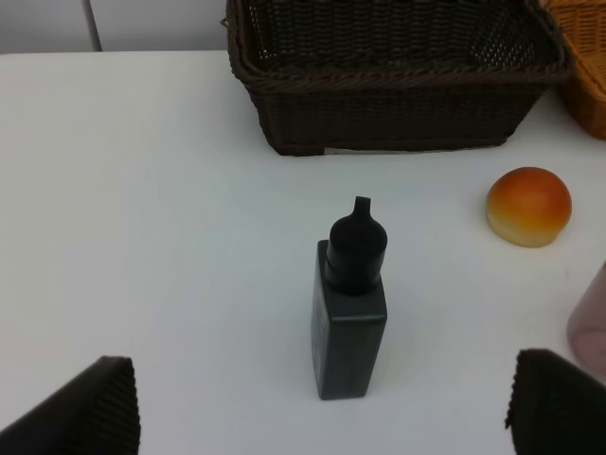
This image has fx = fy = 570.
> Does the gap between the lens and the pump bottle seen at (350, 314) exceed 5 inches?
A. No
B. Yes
B. Yes
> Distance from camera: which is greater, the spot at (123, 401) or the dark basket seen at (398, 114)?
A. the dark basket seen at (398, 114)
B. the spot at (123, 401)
A. the dark basket seen at (398, 114)
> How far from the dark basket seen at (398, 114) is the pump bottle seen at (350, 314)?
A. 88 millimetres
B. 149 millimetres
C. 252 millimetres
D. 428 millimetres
C. 252 millimetres
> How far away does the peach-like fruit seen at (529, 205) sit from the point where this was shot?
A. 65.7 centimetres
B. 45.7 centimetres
B. 45.7 centimetres
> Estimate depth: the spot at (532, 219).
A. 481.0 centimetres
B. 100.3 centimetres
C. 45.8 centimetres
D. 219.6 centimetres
C. 45.8 centimetres
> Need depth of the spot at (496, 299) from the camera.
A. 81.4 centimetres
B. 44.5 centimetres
B. 44.5 centimetres
